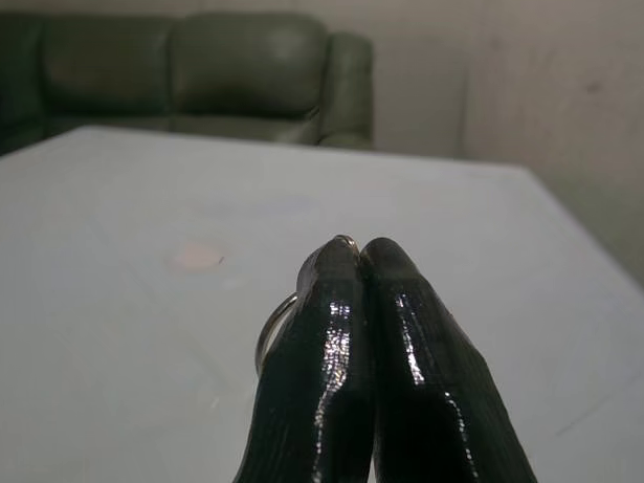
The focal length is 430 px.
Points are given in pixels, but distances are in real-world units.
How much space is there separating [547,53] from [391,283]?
979mm

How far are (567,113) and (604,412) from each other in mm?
723

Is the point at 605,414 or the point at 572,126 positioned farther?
the point at 572,126

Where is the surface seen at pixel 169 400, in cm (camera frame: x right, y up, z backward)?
(-8.5, -8.8, -23.5)

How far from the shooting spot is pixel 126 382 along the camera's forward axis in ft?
0.803

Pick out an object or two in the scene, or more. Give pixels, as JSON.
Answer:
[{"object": "ring", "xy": [272, 328]}]

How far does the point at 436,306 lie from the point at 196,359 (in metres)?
0.226

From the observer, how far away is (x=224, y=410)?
0.232 meters

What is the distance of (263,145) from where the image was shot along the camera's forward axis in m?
0.875

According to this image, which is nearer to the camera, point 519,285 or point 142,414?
point 142,414

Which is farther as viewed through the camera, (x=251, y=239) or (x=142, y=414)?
(x=251, y=239)

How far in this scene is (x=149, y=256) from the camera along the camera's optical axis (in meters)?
0.367

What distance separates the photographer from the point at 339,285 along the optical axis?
0.239 feet

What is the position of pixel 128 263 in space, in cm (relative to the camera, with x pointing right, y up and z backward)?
(-16.3, -1.9, -35.6)

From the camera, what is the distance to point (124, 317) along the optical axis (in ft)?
0.967

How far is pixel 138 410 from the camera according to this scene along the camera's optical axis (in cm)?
22.9

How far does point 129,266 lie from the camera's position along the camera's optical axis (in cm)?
35.3

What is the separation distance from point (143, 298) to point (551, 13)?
941mm
